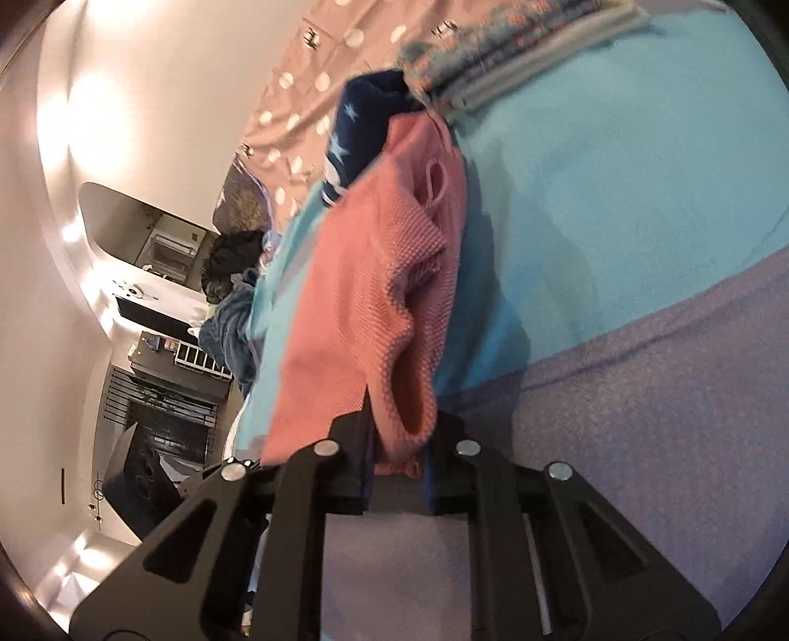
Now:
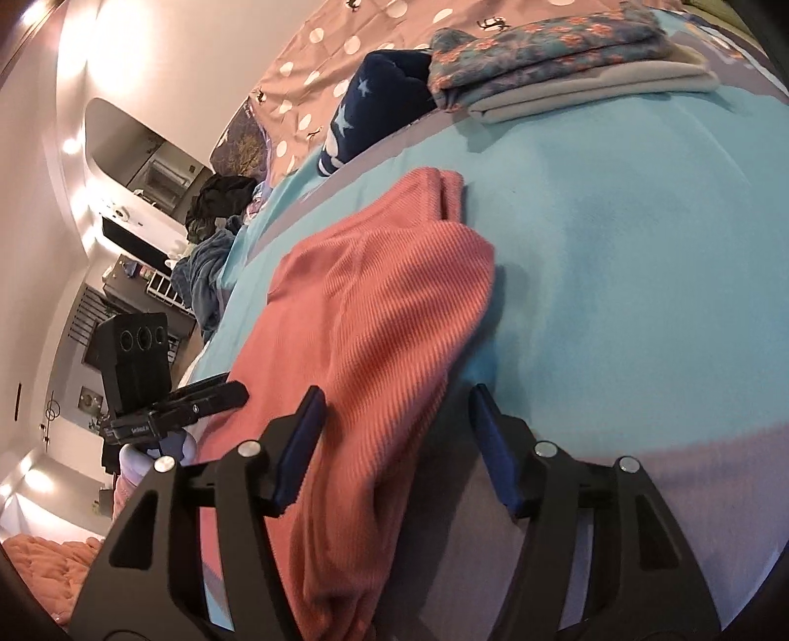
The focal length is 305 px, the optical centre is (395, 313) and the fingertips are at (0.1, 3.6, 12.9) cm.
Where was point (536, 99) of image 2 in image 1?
[504, 79]
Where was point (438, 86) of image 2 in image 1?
[421, 89]
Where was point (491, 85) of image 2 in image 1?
[464, 76]
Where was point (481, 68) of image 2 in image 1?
[452, 64]
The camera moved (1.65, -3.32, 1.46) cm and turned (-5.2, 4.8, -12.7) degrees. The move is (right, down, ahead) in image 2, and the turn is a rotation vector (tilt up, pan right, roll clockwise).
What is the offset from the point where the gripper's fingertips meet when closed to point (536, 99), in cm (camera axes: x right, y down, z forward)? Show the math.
Same point in image 1: (504, 79)
Lens distortion: too large to triangulate
Depth by eye: about 15.6 cm
Right of the camera: about 9.8 cm
Down from the camera: about -14.9 cm
Offset = (right, down, depth) - fingertips = (9.8, -14.9, 15.6) - (0.1, 3.6, 12.9) = (9.7, -18.5, 2.7) cm
If I closed now, would that point be between the fingertips? no
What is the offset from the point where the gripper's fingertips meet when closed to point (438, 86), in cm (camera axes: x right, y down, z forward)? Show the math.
Same point in image 1: (421, 89)
Lens distortion: too large to triangulate
Depth by eye: about 17.2 cm
Right of the camera: about 3.1 cm
Down from the camera: about -16.3 cm
Offset = (right, down, depth) - fingertips = (3.1, -16.3, 17.2) - (0.1, 3.6, 12.9) = (3.0, -19.9, 4.3) cm
If I closed now, would that point be between the fingertips? no
